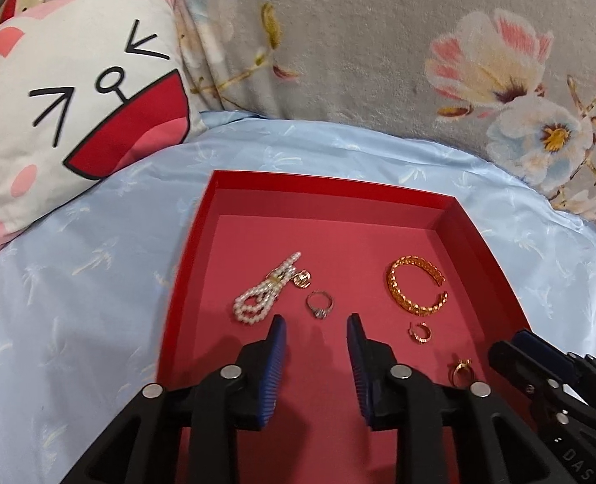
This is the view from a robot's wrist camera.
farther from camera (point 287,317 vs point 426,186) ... point 426,186
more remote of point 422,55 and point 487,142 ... point 487,142
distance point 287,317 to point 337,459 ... 103 mm
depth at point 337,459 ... 116 mm
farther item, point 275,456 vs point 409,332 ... point 409,332
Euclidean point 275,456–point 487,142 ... 483 mm
